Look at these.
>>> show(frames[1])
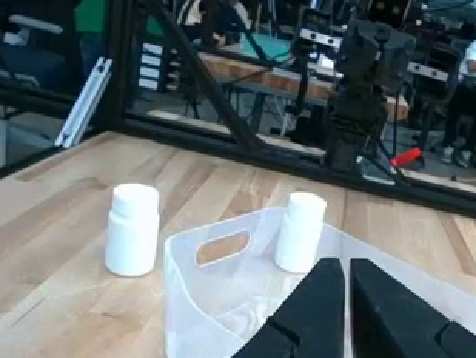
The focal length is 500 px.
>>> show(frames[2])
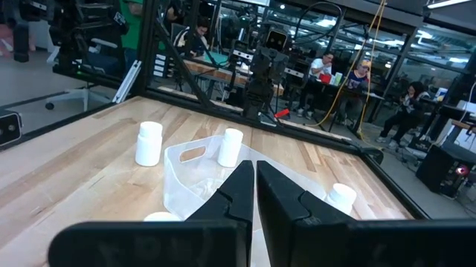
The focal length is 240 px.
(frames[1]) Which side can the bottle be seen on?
Left

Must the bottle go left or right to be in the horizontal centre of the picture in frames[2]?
Right

